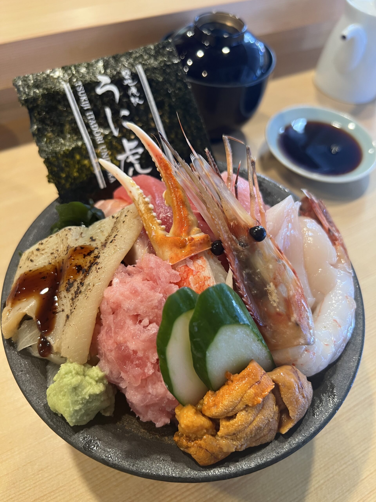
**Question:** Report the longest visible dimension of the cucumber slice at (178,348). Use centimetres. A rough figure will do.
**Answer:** 5

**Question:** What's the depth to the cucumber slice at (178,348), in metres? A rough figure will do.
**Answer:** 0.21

